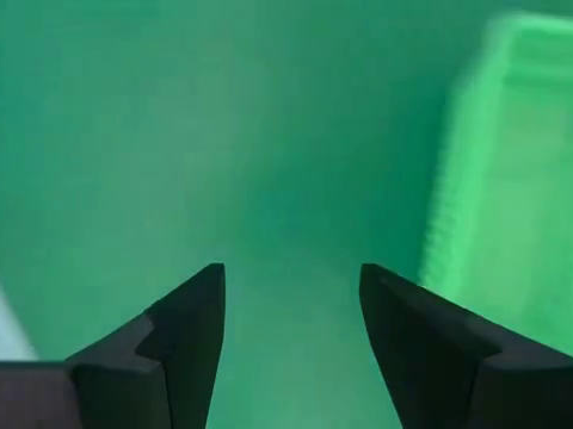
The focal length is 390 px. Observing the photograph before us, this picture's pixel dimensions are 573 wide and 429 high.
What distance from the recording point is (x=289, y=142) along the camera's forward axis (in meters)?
0.208

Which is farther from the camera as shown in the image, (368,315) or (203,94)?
(203,94)

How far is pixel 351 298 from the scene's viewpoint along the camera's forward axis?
0.217 metres

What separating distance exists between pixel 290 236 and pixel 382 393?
0.346ft

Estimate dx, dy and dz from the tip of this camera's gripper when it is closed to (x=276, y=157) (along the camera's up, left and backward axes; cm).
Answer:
(5.0, 0.8, -9.8)

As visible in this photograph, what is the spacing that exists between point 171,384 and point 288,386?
175 mm

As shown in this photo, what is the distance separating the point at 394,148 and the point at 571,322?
14.0cm

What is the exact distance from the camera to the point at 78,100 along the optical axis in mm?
198

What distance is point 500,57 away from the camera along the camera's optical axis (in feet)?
0.691

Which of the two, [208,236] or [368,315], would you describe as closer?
[368,315]

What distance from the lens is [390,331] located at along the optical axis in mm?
87

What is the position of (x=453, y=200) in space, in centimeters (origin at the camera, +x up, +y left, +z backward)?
(0.7, -8.9, -21.6)

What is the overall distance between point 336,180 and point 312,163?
16 mm

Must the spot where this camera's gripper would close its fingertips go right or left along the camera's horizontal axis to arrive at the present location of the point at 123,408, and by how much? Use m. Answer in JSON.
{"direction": "left", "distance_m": 0.021}

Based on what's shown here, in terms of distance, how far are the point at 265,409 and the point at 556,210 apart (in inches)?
7.70

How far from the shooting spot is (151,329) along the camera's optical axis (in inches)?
2.62

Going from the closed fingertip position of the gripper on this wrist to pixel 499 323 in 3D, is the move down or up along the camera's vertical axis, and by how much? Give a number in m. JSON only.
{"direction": "down", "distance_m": 0.041}

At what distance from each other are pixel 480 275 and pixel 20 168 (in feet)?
0.850

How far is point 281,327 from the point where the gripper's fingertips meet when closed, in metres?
0.115

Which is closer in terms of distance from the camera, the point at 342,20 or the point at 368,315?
the point at 368,315

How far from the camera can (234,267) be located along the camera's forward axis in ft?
0.694

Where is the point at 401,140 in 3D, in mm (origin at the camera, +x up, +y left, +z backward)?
(40, -61, -211)

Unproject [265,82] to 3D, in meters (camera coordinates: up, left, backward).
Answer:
(0.070, 0.011, -0.204)

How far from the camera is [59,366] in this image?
0.111ft

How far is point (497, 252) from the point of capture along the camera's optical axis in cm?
22.0
